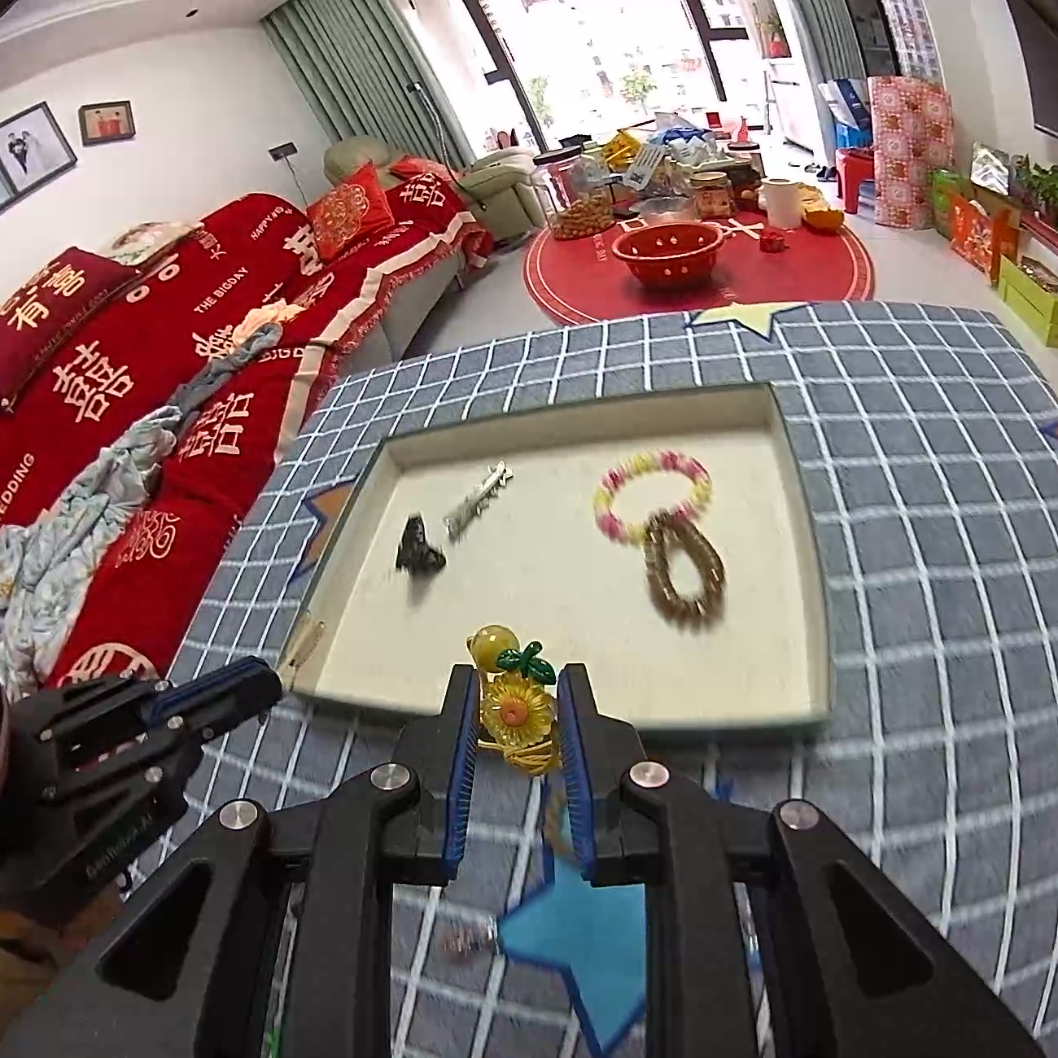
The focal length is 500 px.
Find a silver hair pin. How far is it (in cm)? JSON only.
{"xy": [498, 475], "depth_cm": 34.0}
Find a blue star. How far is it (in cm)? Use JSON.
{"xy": [570, 927], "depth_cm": 17.0}
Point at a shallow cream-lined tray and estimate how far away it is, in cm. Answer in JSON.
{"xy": [535, 567], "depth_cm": 28.9}
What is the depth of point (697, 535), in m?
0.249
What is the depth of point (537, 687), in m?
0.121
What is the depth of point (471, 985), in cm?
16.3
